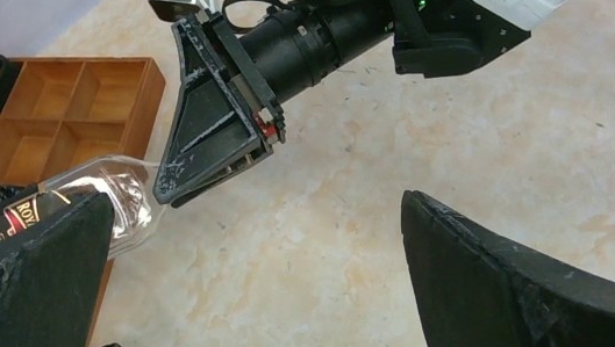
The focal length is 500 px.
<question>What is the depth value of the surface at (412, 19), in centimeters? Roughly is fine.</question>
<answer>Its depth is about 32 centimeters.</answer>
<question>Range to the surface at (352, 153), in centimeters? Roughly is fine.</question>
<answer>The camera is 54 centimeters from the surface at (352, 153).</answer>
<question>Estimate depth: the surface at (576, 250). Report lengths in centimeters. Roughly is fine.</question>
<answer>I'd estimate 47 centimeters.</answer>
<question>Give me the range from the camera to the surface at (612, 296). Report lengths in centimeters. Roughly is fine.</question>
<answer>Around 8 centimeters.</answer>
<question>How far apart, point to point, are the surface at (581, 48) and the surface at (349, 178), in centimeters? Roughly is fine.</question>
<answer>Around 29 centimeters, point to point.</answer>
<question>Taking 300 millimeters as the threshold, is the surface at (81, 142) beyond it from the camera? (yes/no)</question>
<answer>Yes.</answer>
